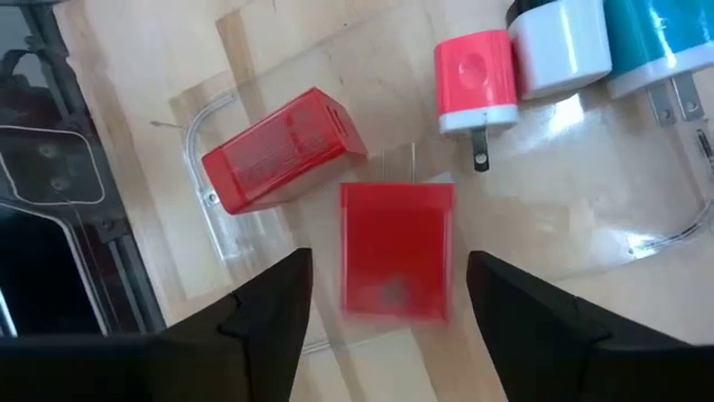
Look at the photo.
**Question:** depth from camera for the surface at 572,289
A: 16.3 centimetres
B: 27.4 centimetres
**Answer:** A

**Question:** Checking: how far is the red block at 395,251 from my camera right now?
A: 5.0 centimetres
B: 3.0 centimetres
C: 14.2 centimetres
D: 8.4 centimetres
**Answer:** C

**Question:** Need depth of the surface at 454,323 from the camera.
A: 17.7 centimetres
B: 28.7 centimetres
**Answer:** A

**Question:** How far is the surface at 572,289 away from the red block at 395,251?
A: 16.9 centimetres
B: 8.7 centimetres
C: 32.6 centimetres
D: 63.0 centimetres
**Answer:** B

